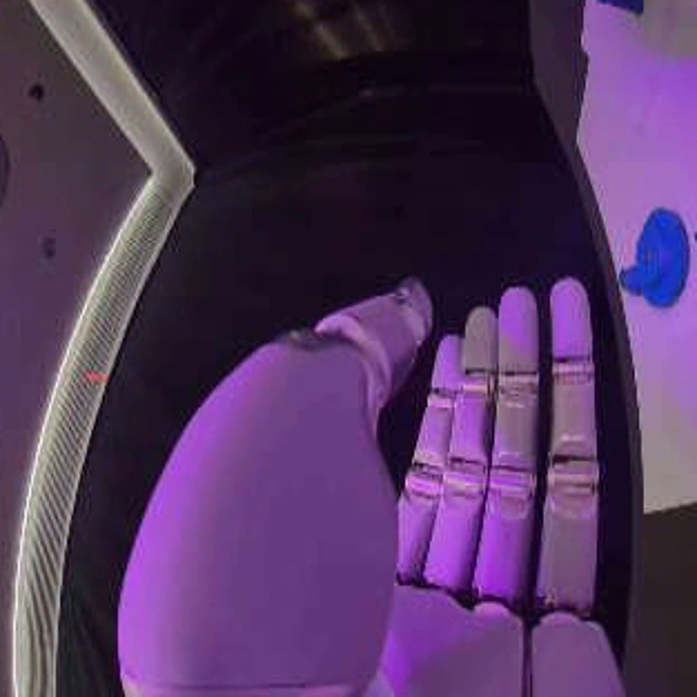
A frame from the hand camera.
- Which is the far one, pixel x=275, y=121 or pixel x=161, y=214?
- Pixel x=161, y=214, I'd say.
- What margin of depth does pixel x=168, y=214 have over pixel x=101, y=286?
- That's about 8.6in.
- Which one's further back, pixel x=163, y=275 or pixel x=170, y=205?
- Pixel x=170, y=205, it's more distant.
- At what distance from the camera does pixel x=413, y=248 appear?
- 23.9in, roughly.
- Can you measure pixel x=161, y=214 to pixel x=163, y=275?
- Straight line: 13.6in.
